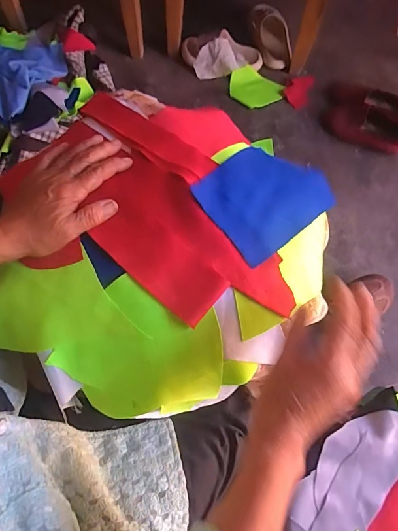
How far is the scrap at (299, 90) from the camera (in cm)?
107.5
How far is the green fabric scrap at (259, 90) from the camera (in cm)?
106.6
